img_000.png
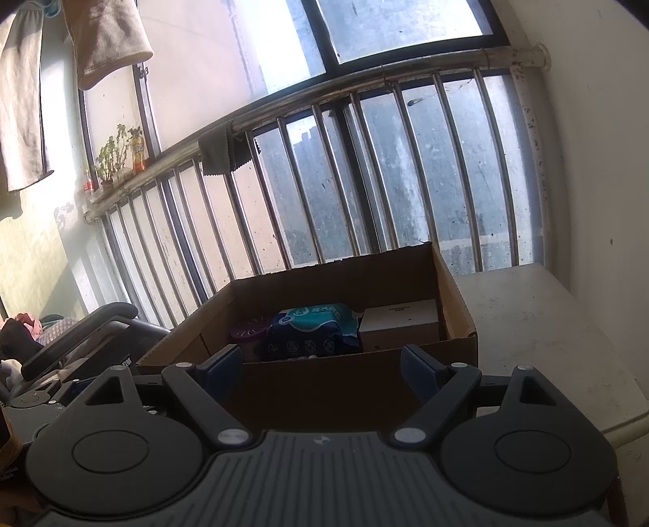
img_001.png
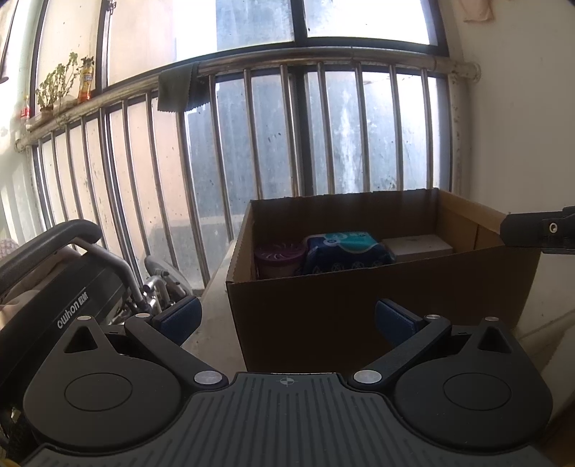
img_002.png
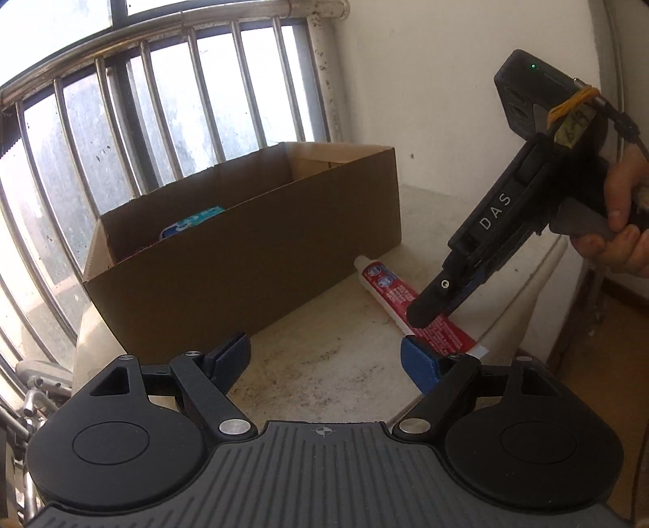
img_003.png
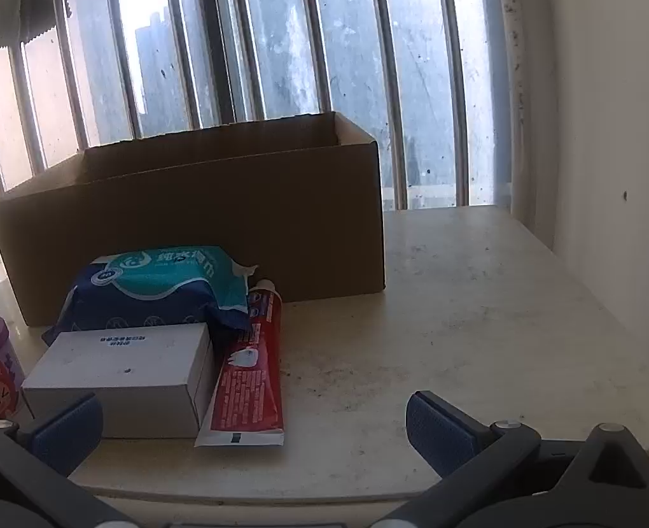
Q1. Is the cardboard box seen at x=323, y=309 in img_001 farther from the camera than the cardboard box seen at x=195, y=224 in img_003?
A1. Nope

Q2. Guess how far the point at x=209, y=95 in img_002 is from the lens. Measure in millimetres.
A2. 636 mm

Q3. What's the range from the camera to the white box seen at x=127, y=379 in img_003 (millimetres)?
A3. 208 mm

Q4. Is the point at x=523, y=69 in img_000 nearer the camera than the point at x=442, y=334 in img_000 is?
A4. Nope

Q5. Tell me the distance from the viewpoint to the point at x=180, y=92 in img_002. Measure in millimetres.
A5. 625 mm

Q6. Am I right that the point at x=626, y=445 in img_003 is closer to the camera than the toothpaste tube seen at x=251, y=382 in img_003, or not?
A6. Yep

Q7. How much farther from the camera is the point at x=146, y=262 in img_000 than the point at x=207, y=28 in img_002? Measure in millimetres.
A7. 642 mm

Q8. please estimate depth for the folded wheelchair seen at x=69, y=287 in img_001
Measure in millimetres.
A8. 304 mm

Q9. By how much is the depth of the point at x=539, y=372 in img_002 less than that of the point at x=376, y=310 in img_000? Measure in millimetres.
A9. 302 mm

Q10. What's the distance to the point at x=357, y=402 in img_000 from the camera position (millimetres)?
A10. 184 mm

